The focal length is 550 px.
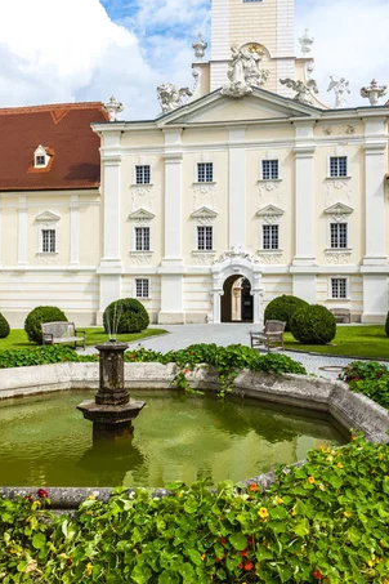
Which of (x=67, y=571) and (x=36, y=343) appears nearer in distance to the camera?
(x=67, y=571)

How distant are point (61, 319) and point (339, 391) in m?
14.3

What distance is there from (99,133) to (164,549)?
101 ft

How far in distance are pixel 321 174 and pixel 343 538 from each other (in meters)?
28.2

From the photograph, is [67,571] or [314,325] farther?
[314,325]

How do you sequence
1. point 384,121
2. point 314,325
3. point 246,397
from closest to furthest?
point 246,397
point 314,325
point 384,121

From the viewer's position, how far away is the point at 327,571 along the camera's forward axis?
330 centimetres

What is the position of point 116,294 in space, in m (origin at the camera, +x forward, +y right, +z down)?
(30.93, -4.42, 0.15)

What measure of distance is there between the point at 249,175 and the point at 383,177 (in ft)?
23.5

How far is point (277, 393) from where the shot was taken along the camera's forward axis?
31.8ft

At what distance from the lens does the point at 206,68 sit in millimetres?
35730

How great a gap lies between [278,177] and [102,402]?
2438 centimetres

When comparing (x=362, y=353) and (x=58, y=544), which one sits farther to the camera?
(x=362, y=353)

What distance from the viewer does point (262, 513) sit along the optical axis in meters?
3.61

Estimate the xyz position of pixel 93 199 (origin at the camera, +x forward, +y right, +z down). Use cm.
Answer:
(3193, -590, -541)

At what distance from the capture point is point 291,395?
953 cm

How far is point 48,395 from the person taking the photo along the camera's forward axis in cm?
1068

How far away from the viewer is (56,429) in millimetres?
8276

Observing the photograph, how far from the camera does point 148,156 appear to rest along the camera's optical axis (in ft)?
103

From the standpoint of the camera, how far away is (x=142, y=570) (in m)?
3.25

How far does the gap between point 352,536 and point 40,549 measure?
2145 millimetres

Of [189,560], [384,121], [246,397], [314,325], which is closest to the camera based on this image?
[189,560]

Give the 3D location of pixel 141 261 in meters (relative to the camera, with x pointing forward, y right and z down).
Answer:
(31.18, -3.05, -1.76)
